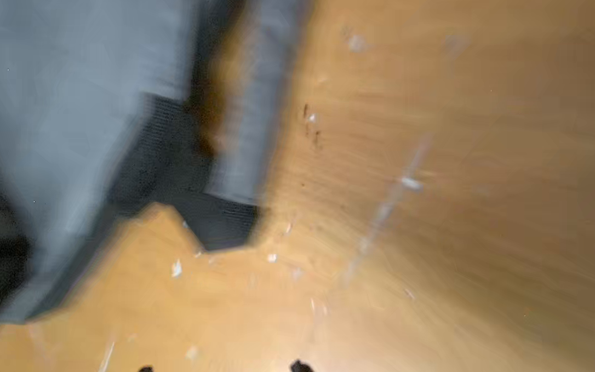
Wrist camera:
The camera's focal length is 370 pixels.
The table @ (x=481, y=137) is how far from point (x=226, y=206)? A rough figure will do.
9 centimeters
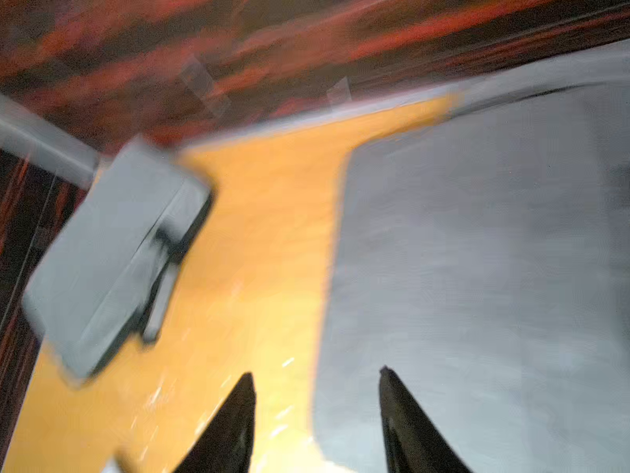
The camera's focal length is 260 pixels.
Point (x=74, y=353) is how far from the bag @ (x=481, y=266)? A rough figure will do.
65 centimeters
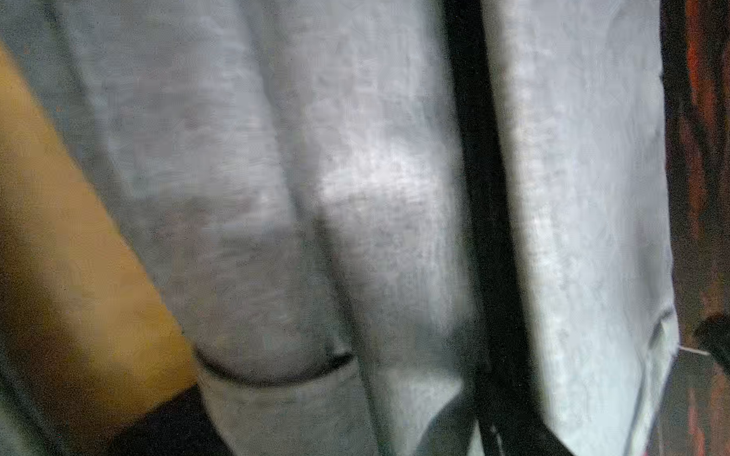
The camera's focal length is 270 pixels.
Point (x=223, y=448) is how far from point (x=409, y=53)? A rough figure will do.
10 centimeters
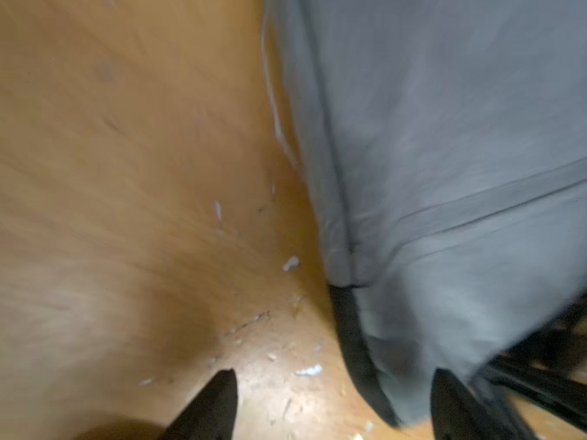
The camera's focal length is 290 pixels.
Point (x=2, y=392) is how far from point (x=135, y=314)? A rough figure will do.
4 centimeters
